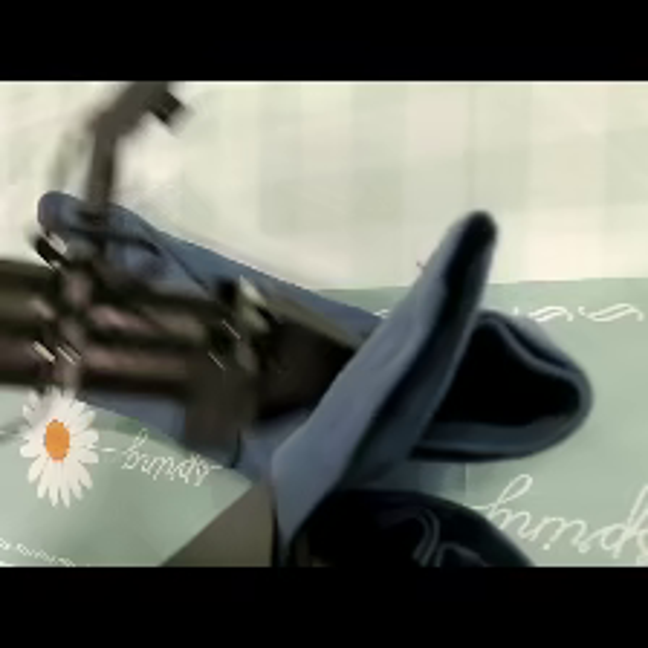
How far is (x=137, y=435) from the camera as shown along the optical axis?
0.573m

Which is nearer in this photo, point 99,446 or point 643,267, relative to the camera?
point 643,267

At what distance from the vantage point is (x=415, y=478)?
0.418 metres

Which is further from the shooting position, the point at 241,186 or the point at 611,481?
the point at 241,186

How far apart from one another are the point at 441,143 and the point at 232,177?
16.7 cm

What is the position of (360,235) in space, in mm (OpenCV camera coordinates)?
(53, -84, 448)

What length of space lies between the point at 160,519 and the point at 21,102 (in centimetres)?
42.9

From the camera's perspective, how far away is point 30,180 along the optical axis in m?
0.645

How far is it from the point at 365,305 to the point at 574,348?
0.133 m

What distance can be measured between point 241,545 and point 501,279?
0.302 meters

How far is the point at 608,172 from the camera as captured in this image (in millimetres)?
360

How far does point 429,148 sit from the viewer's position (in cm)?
41.7

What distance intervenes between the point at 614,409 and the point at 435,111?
0.208 metres

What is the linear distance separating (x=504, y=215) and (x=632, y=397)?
0.410 feet

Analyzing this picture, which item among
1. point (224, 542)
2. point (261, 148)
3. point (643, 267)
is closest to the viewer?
point (224, 542)

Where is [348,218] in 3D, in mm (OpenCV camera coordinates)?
(46, -97, 452)

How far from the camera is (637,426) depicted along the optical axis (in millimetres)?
354

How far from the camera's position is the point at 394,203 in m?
0.432

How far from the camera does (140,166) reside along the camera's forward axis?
1.854 feet

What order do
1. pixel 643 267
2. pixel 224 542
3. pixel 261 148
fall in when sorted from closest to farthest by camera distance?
pixel 224 542, pixel 643 267, pixel 261 148

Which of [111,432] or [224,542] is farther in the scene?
[111,432]

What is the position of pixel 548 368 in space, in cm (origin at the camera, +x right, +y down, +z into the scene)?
(14.9, 0.5, 37.0)

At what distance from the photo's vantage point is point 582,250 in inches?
14.52
